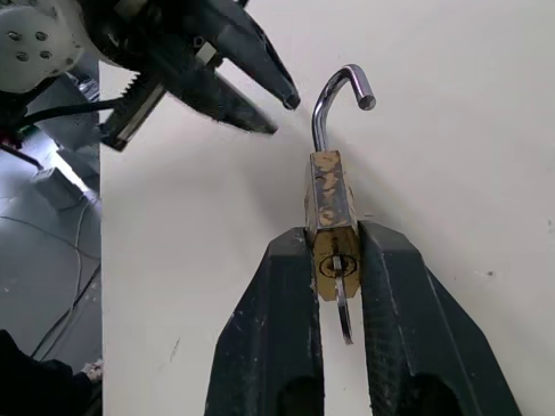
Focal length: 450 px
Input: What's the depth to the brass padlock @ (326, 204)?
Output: The camera is separated from the brass padlock @ (326, 204) by 9.9 cm.
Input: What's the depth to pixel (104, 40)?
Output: The camera is separated from pixel (104, 40) by 16.5 cm.
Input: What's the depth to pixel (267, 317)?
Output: The camera is separated from pixel (267, 317) by 6.7 cm.
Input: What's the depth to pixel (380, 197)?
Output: The camera is separated from pixel (380, 197) by 23.6 cm.
